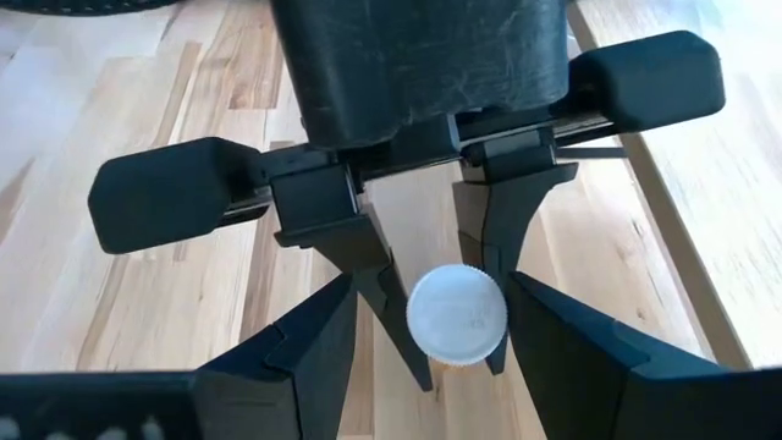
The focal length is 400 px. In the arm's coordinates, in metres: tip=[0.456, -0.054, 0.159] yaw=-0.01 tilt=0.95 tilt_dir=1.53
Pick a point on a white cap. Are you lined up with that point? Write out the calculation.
White cap: pixel (455, 313)
Going straight down, the gripper lands at: (437, 287)
Gap right in the picture ≈ 0.004 m
Gap up in the picture ≈ -0.009 m
Picture right, in the arm's axes = (cos(yaw), sin(yaw)) = (cos(-0.01), sin(-0.01)) = (1.000, -0.010)
Picture up, in the arm's axes = (-sin(yaw), cos(yaw)) = (0.010, 1.000)
Move = gap right × picture right + gap up × picture up = 0.004 × (1.000, -0.010) + (-0.009) × (0.010, 1.000) = (0.004, -0.009) m
Goal = tip + move = (0.456, -0.054) + (0.004, -0.009) = (0.460, -0.063) m
Distance to move = √(0.004² + (-0.009)²) = 0.010 m
Lined up (within 0.02 m)? 0.010 < 0.02, so yes
